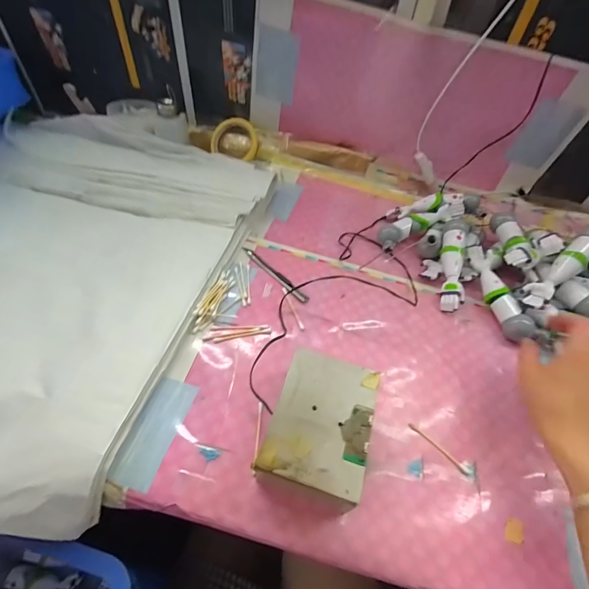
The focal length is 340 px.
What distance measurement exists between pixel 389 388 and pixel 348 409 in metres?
0.10

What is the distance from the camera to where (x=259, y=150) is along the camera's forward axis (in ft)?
2.19

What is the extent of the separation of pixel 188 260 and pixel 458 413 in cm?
56.4

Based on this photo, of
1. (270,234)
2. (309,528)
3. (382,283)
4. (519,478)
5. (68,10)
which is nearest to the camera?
(309,528)

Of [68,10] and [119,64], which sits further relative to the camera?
[119,64]

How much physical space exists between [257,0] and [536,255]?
0.56 metres

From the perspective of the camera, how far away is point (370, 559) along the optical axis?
0.990ft

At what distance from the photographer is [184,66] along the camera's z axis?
0.63 meters

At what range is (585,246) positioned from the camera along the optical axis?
0.45 metres

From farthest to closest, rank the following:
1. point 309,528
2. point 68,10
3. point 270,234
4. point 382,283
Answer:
point 68,10, point 270,234, point 382,283, point 309,528

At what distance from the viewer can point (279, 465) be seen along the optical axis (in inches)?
11.46

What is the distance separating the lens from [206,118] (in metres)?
0.70

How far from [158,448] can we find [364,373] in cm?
22.1

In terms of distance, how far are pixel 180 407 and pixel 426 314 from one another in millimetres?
336

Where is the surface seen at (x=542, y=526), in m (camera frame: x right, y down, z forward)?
(0.238, 0.222, 0.325)

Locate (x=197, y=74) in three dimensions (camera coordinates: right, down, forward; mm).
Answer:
(-181, -413, 637)

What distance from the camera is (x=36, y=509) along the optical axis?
0.30 m

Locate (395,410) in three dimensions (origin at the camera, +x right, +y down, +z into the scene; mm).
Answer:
(114, 131, 385)

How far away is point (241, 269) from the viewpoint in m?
0.49

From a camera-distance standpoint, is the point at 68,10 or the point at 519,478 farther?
the point at 68,10

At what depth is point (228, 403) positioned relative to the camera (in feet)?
1.22

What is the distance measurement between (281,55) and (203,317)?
46.3 centimetres

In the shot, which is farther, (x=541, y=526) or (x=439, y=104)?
(x=439, y=104)
